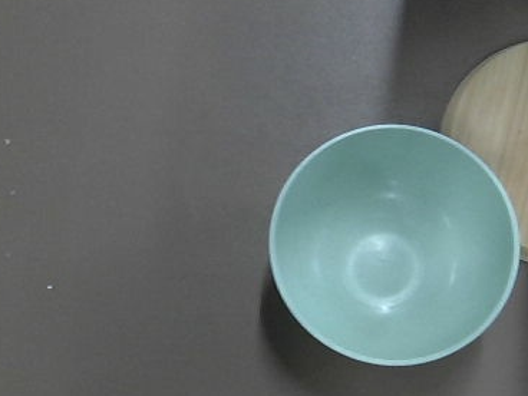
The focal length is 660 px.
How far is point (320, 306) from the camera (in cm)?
37.7
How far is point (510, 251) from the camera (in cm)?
35.6
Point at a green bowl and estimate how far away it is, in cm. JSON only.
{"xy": [393, 238], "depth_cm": 40.0}
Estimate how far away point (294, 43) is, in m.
0.439
